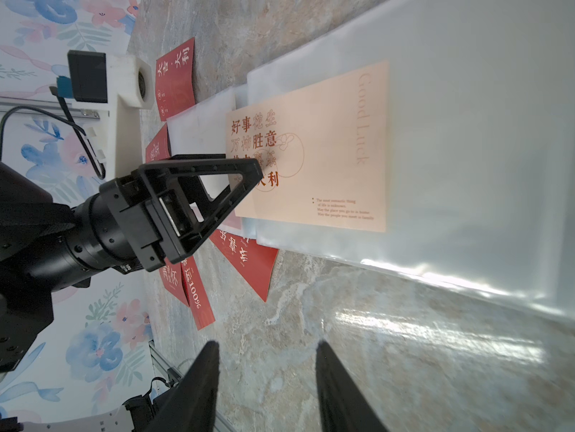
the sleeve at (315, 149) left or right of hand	right
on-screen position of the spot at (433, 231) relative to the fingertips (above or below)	above
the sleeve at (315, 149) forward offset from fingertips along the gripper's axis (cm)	11.7
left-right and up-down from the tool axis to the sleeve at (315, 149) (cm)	3.1 right; 5.0 up
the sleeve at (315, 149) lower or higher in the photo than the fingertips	higher
